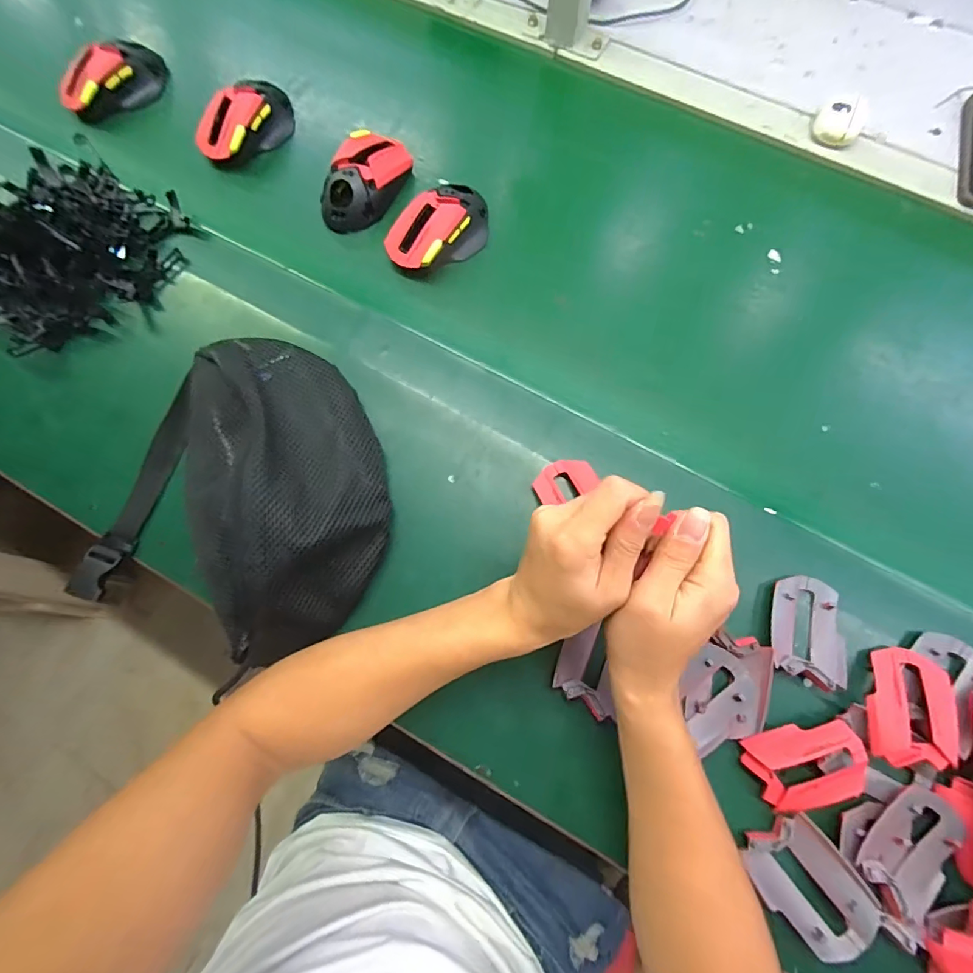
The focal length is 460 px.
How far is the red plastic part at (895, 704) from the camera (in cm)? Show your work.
Opposite edges: (901, 647), (901, 768)
Real size ≈ 8.9 cm
Size in pixels = 768 - 647 = 121 px
Distance = focal length * real size / size in pixels = 460 * 8.9 / 121 = 33.8 cm
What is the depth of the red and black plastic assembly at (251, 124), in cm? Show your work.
Opposite edges: (197, 124), (295, 124)
Real size ≈ 10.6 cm
Size in pixels = 295 - 197 = 98 px
Distance = focal length * real size / size in pixels = 460 * 10.6 / 98 = 49.8 cm
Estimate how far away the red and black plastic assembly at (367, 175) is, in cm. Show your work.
Opposite edges: (390, 137), (331, 231)
Real size ≈ 11.6 cm
Size in pixels = sqrt((390 - 331)^2 + (231 - 137)^2) = 111 px
Distance = focal length * real size / size in pixels = 460 * 11.6 / 111 = 48.1 cm
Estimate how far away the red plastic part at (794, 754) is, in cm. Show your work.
Opposite edges: (739, 757), (869, 758)
Real size ≈ 9.4 cm
Size in pixels = sqrt((869 - 739)^2 + (758 - 757)^2) = 130 px
Distance = focal length * real size / size in pixels = 460 * 9.4 / 130 = 33.3 cm
